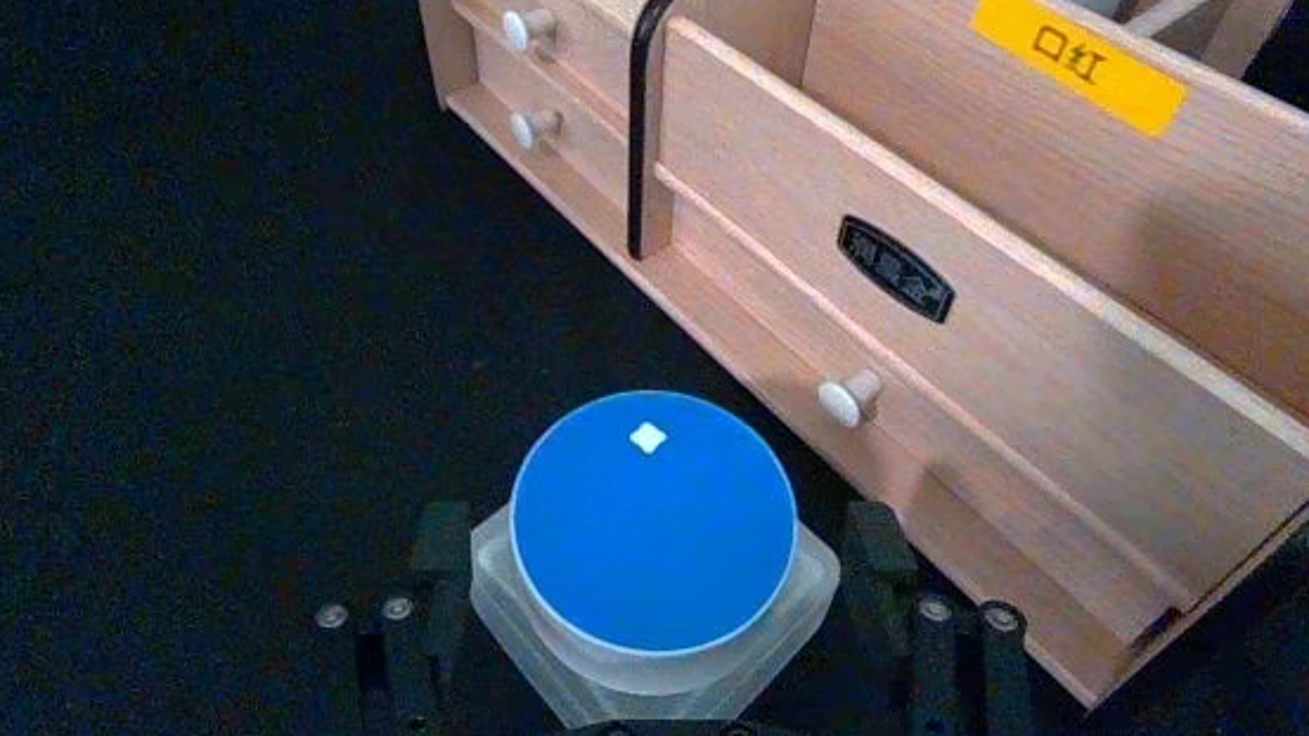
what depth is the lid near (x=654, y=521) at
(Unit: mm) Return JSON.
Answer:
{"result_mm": 172}
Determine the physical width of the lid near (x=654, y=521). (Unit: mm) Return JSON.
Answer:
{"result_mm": 52}
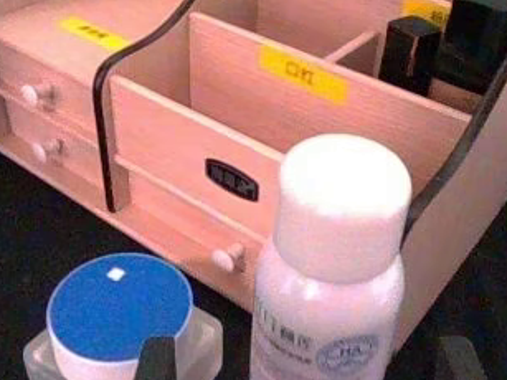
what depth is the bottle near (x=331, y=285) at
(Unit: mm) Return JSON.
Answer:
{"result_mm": 172}
